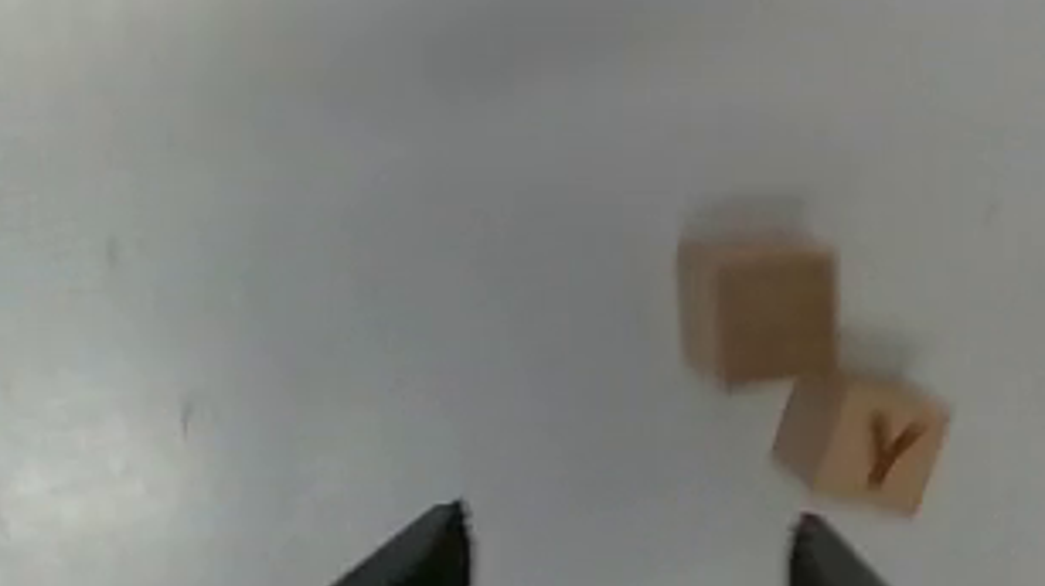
**need width of the tan block @ column 757, row 298
Round it.**
That'd be about 4 cm.

**How far does the tan block @ column 757, row 298 lie from the point of view of this shot? Round it.**
Depth: 30 cm.

**I'm curious how wide the plain tan cube @ column 856, row 437 is. Round it.**
Just about 4 cm.

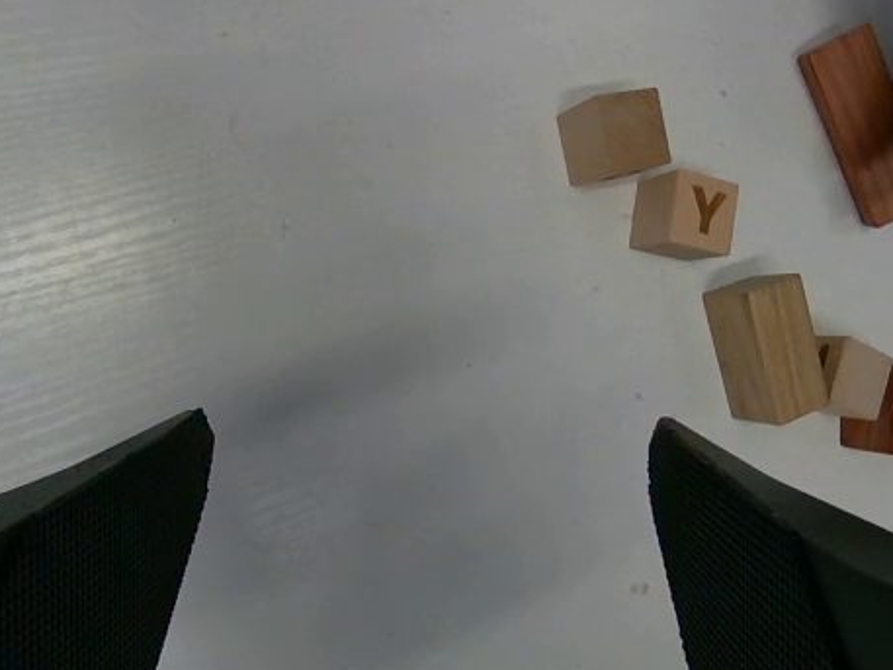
**How far does the plain tan cube @ column 610, row 131 lie from the point of view of this shot? Round it.**
Depth: 29 cm.

